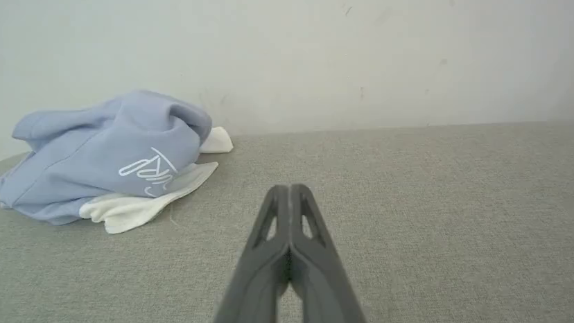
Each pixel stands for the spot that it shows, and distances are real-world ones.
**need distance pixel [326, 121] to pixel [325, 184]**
I get 0.279 m.

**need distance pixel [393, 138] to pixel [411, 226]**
I get 0.149 m.

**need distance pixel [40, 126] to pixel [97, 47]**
I get 0.241 m.

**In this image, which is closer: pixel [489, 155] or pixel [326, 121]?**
Pixel [489, 155] is closer to the camera.

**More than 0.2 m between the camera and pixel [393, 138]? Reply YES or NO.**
YES

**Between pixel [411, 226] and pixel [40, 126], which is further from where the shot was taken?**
I think pixel [40, 126].

